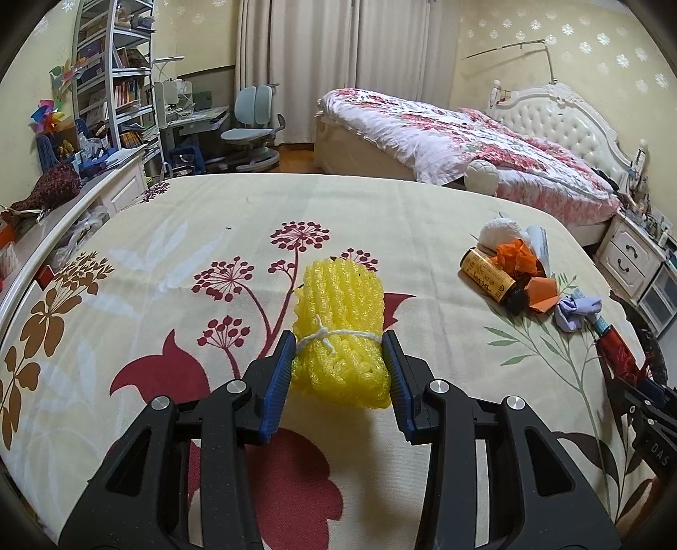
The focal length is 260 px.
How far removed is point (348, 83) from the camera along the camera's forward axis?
2.259m

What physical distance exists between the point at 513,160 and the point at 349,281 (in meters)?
0.886

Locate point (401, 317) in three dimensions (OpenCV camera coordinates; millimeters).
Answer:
(44, 31, 181)

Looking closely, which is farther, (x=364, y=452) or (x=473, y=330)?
(x=473, y=330)

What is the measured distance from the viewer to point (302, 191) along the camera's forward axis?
335 millimetres

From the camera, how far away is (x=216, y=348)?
0.152 m

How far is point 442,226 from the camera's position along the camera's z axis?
28.4 centimetres

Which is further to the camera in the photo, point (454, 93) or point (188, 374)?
point (454, 93)

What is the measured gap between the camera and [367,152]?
1.078m

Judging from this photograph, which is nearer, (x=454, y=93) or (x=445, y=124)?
(x=445, y=124)

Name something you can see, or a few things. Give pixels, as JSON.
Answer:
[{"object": "tufted white headboard", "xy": [563, 114]}]

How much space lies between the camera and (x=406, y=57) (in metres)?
2.145

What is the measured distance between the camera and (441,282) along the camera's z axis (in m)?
0.210

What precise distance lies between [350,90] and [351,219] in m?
1.886

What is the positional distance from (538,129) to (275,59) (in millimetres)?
2693

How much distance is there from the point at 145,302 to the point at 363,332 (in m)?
0.185

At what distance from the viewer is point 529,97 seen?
65.27 inches

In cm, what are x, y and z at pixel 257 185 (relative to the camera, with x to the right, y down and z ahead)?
(-11.8, -12.7, 34.8)
